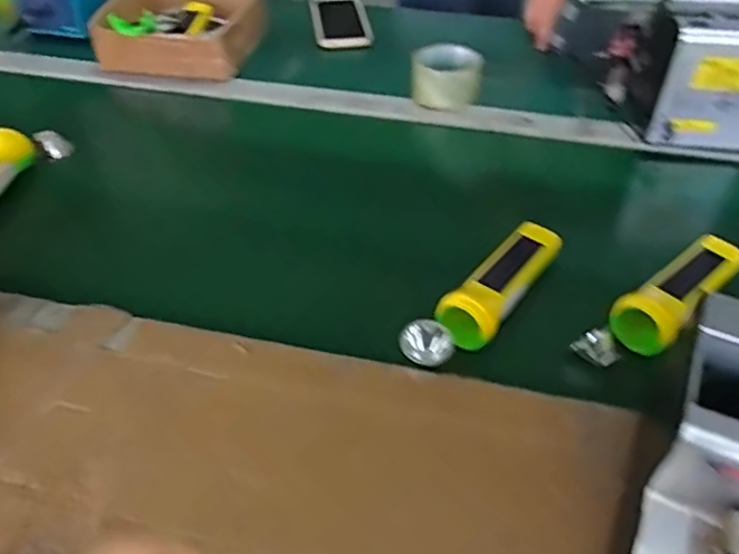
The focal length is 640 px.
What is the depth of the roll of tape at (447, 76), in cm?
89.1
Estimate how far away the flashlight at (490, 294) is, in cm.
61.2
